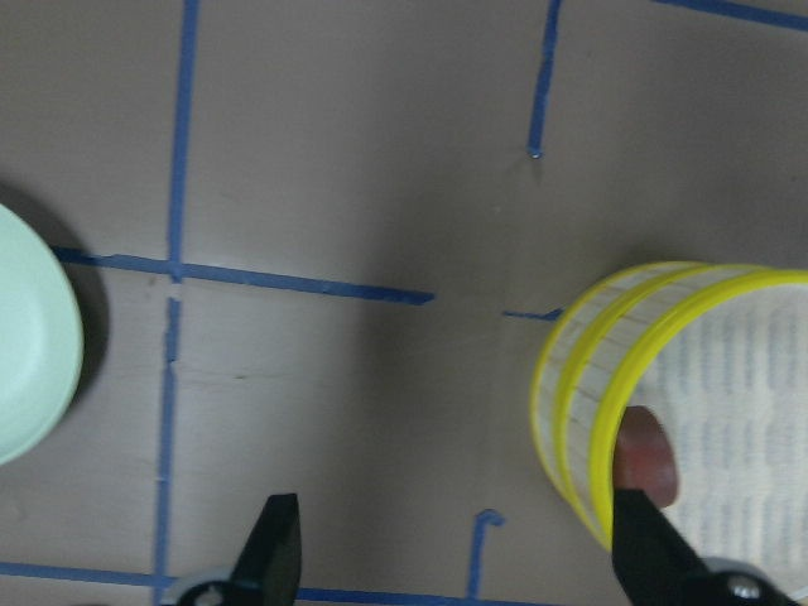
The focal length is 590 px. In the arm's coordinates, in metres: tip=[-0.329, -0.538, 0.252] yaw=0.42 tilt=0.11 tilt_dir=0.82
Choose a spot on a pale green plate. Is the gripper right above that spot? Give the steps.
Pale green plate: pixel (41, 321)
Spot straight below the gripper: (388, 357)
Gap right in the picture ≈ -0.242 m
Gap up in the picture ≈ 0.034 m
Picture right, in the arm's axes = (cos(yaw), sin(yaw)) = (cos(0.42), sin(0.42)) = (0.913, 0.408)
Picture up, in the arm's axes = (-sin(yaw), cos(yaw)) = (-0.408, 0.913)
Move = gap right × picture right + gap up × picture up = -0.242 × (0.913, 0.408) + 0.034 × (-0.408, 0.913) = (-0.235, -0.068) m
New position = tip + move = (-0.329, -0.538) + (-0.235, -0.068) = (-0.564, -0.606) m
Distance to move = √((-0.235)² + (-0.068)²) = 0.245 m
Lined up (within 0.02 m)? 0.245 ≥ 0.02, so no
